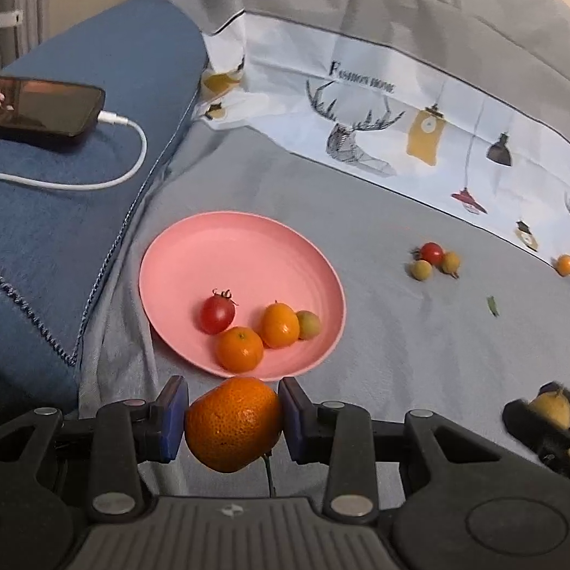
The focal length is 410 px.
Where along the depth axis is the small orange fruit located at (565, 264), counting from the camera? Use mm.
Roughly 550 millimeters from the viewpoint.
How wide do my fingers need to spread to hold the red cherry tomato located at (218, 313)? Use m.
Around 0.031 meters across.
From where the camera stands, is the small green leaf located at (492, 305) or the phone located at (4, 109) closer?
I'd say the phone.
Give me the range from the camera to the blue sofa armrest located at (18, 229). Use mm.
Somewhere near 220 millimeters.
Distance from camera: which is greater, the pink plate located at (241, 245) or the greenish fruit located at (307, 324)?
The farther one is the pink plate.
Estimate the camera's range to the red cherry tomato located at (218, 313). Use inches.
About 13.9 inches.
